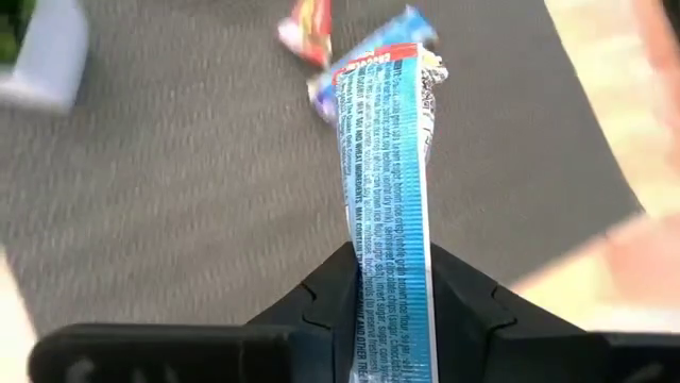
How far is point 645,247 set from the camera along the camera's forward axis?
351 millimetres

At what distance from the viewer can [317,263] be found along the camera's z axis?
25.6cm

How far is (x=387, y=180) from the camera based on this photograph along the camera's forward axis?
0.090 metres

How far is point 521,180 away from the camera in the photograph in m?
0.320

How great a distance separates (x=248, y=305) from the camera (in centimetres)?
23.8

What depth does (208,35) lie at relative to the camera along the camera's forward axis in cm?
25.6

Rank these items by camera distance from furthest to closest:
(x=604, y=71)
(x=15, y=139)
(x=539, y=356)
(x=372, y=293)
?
1. (x=604, y=71)
2. (x=15, y=139)
3. (x=372, y=293)
4. (x=539, y=356)

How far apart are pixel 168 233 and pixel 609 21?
19.74 inches

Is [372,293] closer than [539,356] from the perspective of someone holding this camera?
No

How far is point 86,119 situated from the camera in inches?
8.92

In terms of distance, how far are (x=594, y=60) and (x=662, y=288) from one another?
250 mm

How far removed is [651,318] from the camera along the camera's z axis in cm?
34.0

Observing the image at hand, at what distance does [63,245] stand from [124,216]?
0.038 meters

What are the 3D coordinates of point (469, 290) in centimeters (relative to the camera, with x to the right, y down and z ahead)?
(2.6, 2.0, 7.0)

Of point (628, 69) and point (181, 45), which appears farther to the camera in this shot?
point (628, 69)

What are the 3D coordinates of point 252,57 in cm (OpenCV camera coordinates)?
(-7.0, -10.5, 26.4)

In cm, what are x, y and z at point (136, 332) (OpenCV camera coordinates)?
(-2.1, 1.4, 3.4)

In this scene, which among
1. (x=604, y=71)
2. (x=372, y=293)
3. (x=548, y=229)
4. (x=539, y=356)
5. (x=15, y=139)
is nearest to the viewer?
(x=539, y=356)

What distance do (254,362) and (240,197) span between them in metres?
0.223

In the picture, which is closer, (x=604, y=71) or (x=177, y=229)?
(x=177, y=229)

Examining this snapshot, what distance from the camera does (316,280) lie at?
7.5 centimetres

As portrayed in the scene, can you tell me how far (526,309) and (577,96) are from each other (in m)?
0.382

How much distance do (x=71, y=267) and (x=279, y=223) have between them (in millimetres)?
132
